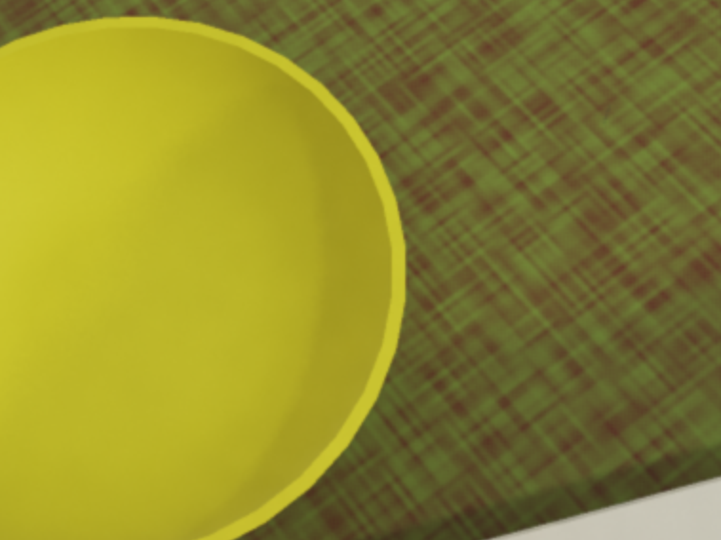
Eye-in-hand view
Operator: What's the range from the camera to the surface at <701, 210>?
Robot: 0.265m
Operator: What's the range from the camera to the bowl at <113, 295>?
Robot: 0.247m
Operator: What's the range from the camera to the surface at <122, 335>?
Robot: 0.243m
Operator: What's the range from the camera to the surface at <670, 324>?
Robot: 0.253m
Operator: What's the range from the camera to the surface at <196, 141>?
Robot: 0.255m
